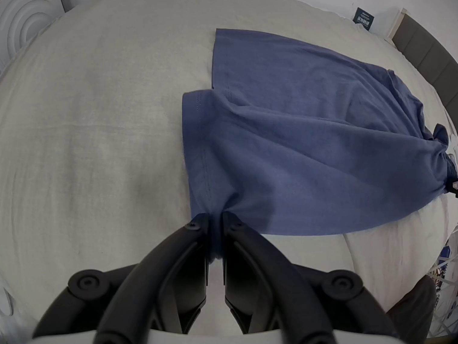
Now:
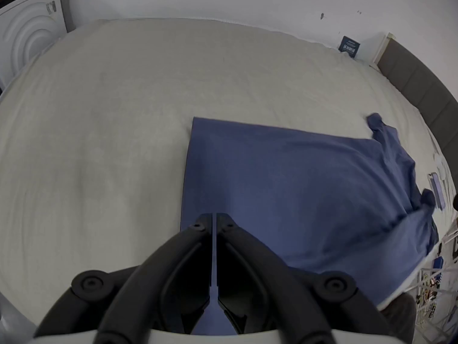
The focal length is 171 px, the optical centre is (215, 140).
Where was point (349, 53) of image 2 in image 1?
[363, 25]
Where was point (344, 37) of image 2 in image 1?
[358, 9]
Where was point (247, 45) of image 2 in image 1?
[259, 7]
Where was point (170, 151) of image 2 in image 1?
[179, 105]
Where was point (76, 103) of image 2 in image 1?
[73, 69]
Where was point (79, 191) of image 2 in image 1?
[70, 161]
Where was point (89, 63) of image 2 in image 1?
[88, 32]
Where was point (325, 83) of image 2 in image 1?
[345, 47]
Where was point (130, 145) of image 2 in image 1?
[131, 102]
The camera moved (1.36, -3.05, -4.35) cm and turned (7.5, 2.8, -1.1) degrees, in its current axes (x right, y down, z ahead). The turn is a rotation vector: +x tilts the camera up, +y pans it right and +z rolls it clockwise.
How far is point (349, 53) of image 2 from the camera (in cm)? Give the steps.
In image 1: (363, 25)
Lens distortion: too large to triangulate
Depth by eye ≈ 86.6 cm
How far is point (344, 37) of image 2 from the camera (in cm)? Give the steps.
In image 1: (358, 9)
Lens distortion: too large to triangulate
Depth by eye ≈ 79.1 cm
